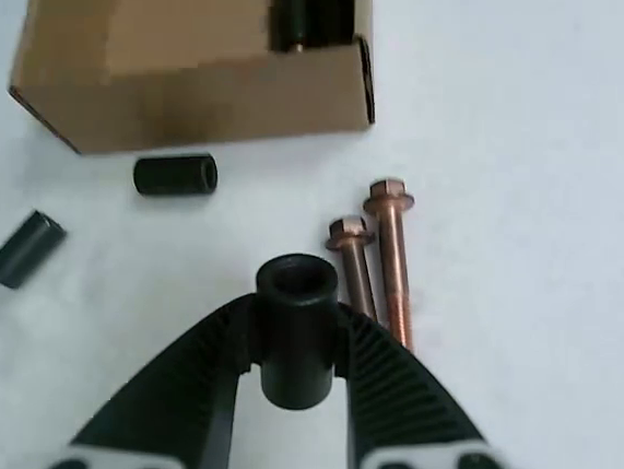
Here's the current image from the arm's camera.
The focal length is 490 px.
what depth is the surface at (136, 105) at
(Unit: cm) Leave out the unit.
22.0
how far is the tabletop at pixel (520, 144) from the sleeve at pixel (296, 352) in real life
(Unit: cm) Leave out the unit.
14.7
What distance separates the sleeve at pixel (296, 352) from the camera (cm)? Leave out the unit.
12.2
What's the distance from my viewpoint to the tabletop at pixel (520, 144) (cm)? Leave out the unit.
21.3
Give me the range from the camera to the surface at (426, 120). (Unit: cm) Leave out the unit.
22.7
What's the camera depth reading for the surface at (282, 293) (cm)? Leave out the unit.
11.7
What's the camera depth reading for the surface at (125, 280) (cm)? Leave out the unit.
22.3
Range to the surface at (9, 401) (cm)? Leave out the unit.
20.9
